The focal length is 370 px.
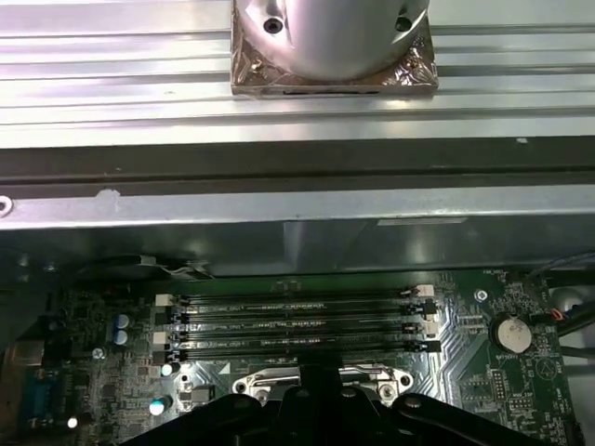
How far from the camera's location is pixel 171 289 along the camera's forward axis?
224 millimetres

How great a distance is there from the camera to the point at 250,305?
22.1 cm

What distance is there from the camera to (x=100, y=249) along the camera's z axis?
15.9 cm

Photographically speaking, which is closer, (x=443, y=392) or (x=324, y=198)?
(x=324, y=198)

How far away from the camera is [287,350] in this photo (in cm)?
21.5

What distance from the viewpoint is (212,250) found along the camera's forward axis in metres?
0.169

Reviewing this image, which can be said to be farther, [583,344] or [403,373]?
[583,344]

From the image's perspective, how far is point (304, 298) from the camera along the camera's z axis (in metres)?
0.222

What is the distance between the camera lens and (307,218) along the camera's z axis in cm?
8.1

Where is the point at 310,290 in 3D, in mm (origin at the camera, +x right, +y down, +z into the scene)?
(9, 38, 224)

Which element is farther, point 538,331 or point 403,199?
point 538,331

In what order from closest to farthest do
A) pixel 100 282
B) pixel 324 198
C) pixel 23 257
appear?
1. pixel 324 198
2. pixel 23 257
3. pixel 100 282

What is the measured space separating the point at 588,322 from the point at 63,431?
12.51 inches

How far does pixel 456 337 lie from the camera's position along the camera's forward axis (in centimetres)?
22.0

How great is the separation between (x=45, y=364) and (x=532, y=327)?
0.289 metres

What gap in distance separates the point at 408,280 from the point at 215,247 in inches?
4.91

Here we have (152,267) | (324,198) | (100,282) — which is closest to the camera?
(324,198)

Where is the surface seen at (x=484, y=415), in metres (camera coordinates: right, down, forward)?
(0.108, 0.108, 0.209)

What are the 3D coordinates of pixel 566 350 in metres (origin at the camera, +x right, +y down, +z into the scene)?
(0.171, 0.078, 0.230)

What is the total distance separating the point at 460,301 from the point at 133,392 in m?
0.201

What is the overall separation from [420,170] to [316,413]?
6.7cm

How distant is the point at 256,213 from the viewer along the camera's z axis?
8.1 cm

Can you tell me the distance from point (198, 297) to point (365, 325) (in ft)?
0.332
